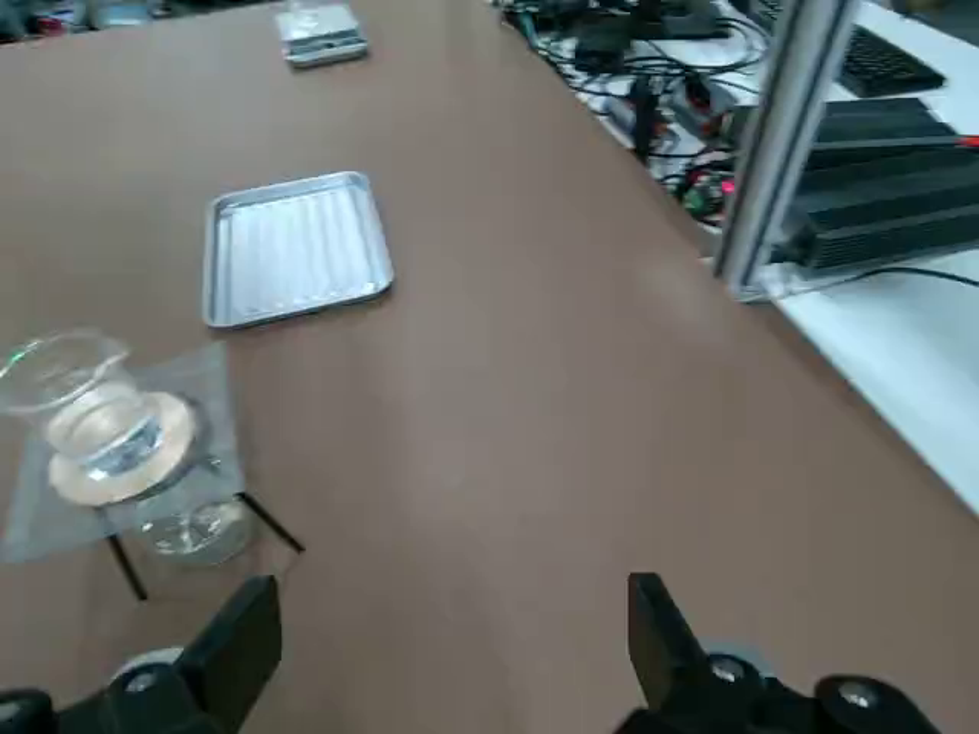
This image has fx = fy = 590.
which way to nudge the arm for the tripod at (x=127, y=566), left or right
Left.
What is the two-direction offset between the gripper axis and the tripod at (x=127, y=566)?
Left: 24.6 cm / down: 11.2 cm.
